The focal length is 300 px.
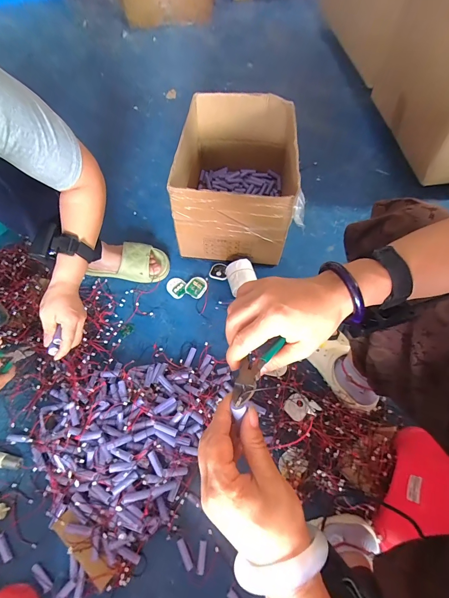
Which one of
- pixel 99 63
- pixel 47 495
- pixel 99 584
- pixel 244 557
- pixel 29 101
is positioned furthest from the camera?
pixel 99 63

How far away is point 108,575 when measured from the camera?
1.784ft

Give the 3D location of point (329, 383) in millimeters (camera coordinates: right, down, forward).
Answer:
(237, 191, 678)

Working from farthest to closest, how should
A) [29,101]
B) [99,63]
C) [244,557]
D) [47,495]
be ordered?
[99,63], [47,495], [29,101], [244,557]

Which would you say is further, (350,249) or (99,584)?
(99,584)

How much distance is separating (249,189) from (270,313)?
0.752 m

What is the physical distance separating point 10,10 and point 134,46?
0.800m

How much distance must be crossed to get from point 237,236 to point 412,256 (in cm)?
47.0

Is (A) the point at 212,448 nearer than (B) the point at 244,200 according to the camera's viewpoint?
Yes

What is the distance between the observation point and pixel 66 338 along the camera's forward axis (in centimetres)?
49.1

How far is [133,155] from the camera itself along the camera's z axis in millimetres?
1045

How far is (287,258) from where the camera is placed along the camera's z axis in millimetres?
843

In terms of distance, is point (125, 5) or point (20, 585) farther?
point (125, 5)

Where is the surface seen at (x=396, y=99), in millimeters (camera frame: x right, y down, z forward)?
(587, -680, 1023)

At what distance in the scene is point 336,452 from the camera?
0.611m

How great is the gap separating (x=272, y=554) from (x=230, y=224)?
60.2 cm

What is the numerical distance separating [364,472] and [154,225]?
814 millimetres

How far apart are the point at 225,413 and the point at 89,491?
1.623 ft

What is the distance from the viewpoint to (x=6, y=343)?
0.727 m

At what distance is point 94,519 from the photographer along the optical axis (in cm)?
57.1

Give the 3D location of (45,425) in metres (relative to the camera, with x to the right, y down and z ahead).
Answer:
(-0.384, 0.272, 0.645)

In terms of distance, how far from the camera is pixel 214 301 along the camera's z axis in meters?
0.796

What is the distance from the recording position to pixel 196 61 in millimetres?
1223
